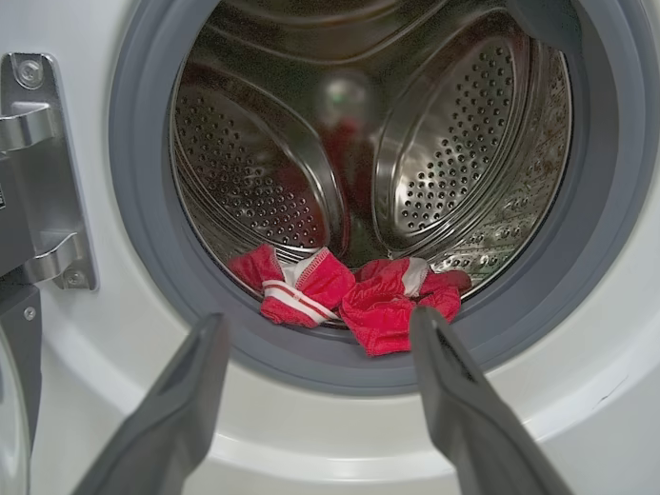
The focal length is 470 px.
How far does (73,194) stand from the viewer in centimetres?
25.9

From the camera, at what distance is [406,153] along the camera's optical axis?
0.599 m

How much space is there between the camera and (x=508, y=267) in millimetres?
371

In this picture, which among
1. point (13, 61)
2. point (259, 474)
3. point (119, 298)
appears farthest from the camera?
point (259, 474)

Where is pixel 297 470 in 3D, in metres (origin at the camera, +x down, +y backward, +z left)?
(0.174, -0.365, 0.025)

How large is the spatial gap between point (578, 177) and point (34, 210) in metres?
0.335

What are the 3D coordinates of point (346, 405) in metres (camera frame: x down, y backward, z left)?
(0.121, -0.359, -0.012)

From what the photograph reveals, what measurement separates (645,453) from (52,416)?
458 millimetres

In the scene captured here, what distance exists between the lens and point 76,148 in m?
0.251

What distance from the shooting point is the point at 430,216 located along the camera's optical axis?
2.126ft

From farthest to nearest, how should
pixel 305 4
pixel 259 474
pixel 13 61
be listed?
pixel 305 4
pixel 259 474
pixel 13 61

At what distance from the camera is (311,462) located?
1.218 feet

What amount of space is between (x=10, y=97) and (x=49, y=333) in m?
0.145

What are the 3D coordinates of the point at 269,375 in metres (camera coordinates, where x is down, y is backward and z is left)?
(0.092, -0.336, 0.044)

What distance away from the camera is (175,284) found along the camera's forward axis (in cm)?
29.5

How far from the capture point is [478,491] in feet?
0.223

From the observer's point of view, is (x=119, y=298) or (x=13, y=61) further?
(x=119, y=298)

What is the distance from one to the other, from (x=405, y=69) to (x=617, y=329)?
0.357 metres

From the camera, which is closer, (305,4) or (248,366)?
(248,366)

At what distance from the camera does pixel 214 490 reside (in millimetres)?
363

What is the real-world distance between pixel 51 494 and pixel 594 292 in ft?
1.409

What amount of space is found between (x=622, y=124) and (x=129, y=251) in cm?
30.1

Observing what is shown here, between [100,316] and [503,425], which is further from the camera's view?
[100,316]
